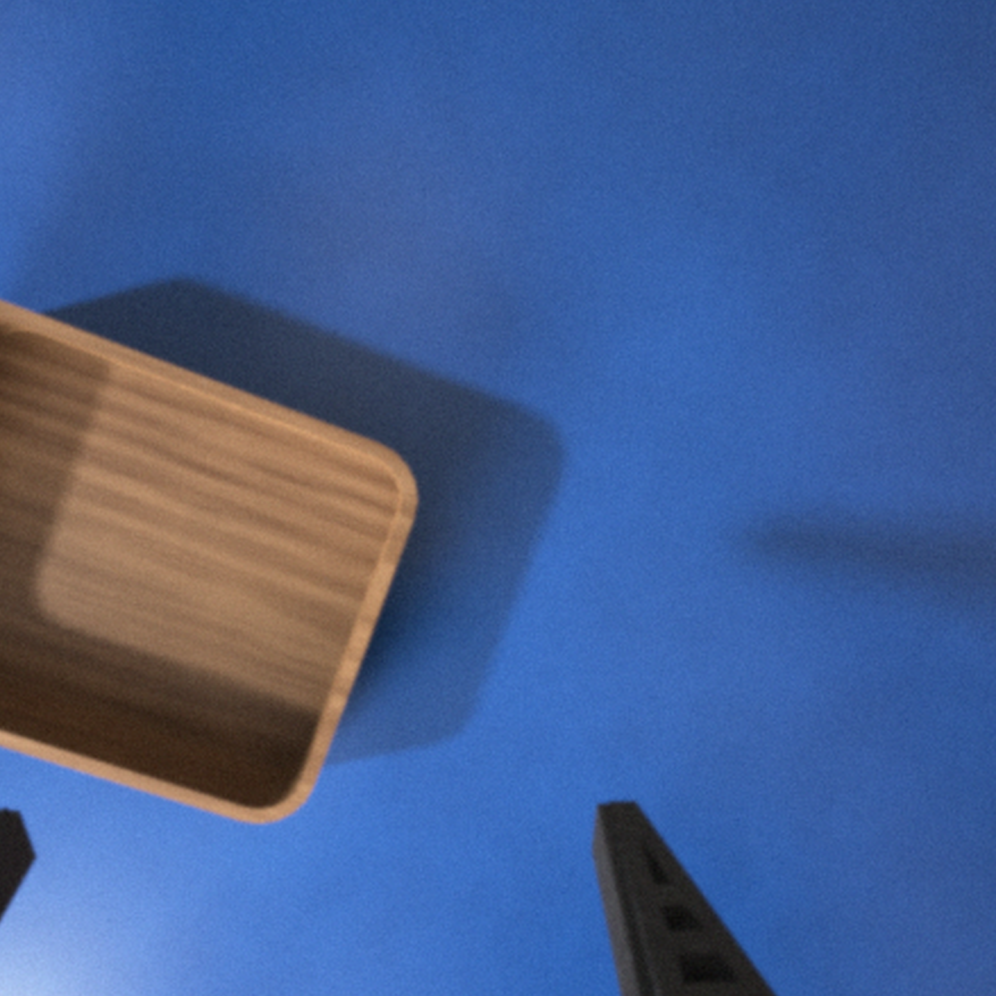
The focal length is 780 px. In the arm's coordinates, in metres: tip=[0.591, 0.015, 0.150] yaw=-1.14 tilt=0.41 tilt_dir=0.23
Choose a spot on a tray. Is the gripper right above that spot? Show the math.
Tray: pixel (107, 561)
Going straight down, the gripper lands at: (342, 679)
Error right in the image ≈ -0.070 m
Error up in the image ≈ 0.030 m
Image right, in the arm's axes = (cos(yaw), sin(yaw)) = (cos(-1.14), sin(-1.14)) = (0.418, -0.909)
Image up, in the arm's axes = (-sin(yaw), cos(yaw)) = (0.909, 0.418)
Move = error right × image right + error up × image up = -0.070 × (0.418, -0.909) + 0.030 × (0.909, 0.418) = (-0.002, 0.076) m
Target = tip + move = (0.591, 0.015) + (-0.002, 0.076) = (0.589, 0.091) m
Distance to move = √((-0.002)² + 0.076²) = 0.076 m
Lined up (within 0.02 m)? 0.076 ≥ 0.02, so no
